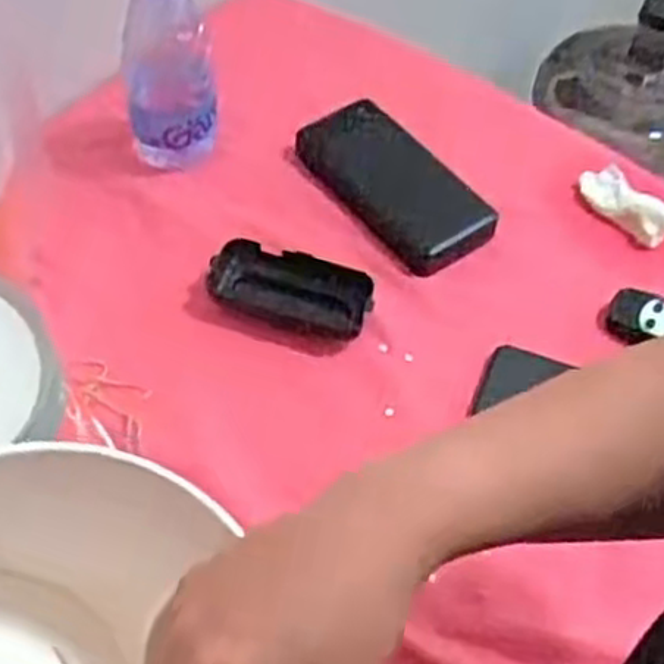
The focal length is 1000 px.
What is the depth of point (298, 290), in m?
0.68
